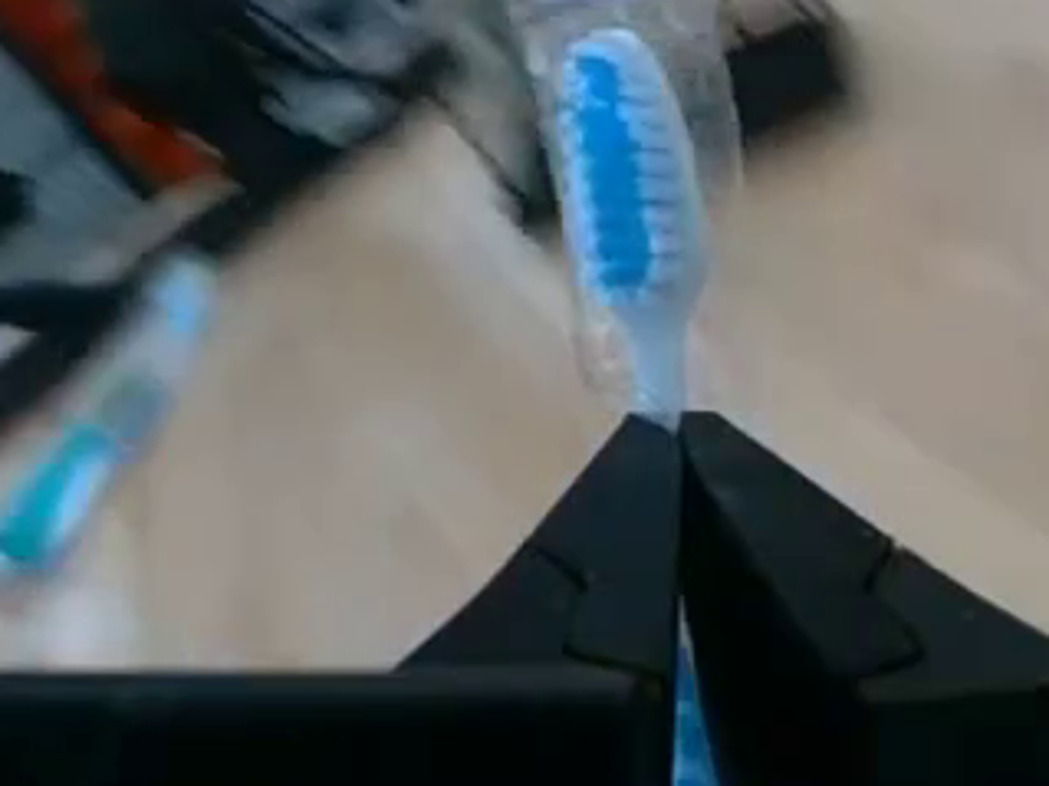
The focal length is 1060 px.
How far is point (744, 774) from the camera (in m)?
0.078
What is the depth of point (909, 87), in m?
0.394
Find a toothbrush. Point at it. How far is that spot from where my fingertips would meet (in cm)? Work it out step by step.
Where the fingertips would meet: pixel (668, 451), depth ≈ 10.9 cm
Toothbrush: pixel (623, 146), depth ≈ 11.0 cm
Forward = object depth - fingertip depth = 11.0 - 10.9 = 0.1 cm
Right of the fingertips ≈ -0.5 cm
Down from the fingertips ≈ -3.1 cm
Distance = √(forward² + right² + down²) = √(0.1² + (-0.5)² + (-3.1)²) = 3.1 cm
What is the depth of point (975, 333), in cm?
29.1
